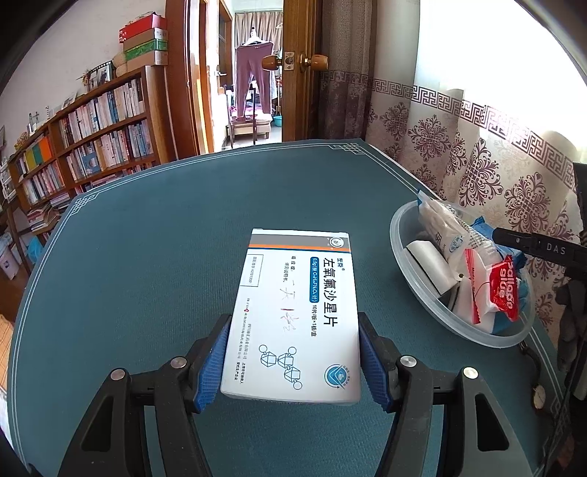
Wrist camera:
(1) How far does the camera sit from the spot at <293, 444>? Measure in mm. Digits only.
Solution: 121
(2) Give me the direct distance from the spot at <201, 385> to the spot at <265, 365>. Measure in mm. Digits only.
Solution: 33
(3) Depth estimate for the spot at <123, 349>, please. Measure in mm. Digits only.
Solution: 157
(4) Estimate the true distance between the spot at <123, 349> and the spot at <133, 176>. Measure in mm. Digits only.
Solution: 409
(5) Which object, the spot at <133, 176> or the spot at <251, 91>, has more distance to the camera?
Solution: spot at <251, 91>
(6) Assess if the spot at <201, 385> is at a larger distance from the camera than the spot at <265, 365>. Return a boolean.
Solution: false
